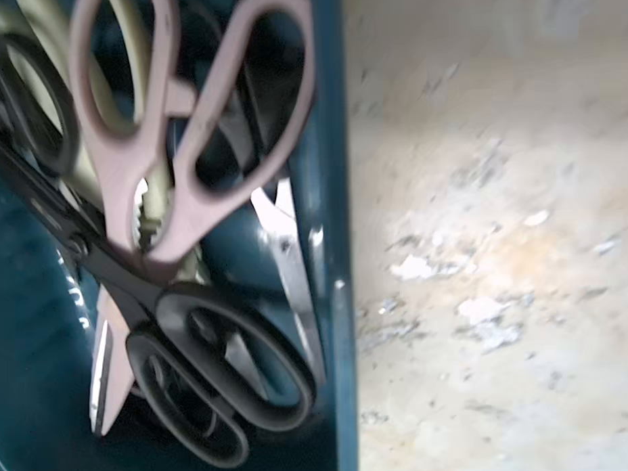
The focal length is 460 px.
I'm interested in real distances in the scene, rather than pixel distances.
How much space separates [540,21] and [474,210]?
0.053 meters

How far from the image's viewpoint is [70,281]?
200mm

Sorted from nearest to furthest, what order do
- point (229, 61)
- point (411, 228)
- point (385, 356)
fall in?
point (229, 61), point (411, 228), point (385, 356)

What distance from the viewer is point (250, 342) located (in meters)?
0.186

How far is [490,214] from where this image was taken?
0.166 m

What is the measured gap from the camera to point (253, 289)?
18.5cm

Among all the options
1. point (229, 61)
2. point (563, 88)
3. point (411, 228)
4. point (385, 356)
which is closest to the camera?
point (229, 61)

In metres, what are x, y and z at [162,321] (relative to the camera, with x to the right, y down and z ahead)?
(-0.054, 0.029, 0.155)

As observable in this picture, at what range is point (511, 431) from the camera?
7.81 inches

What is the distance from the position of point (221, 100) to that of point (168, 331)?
0.078 meters

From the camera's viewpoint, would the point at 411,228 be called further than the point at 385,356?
No

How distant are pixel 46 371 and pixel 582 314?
21.8 cm

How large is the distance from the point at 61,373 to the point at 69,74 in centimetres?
14.0

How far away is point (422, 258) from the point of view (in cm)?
17.5

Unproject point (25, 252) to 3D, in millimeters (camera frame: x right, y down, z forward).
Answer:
(-128, 7, 181)

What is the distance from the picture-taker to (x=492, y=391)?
0.630ft

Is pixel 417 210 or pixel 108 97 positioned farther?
pixel 417 210

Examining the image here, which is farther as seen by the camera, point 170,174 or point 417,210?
point 417,210

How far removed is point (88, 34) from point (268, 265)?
98 millimetres

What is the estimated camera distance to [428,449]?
0.209 meters

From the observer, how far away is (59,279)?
0.197 m

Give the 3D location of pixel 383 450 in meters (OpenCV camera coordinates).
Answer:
(0.030, 0.092, 0.214)
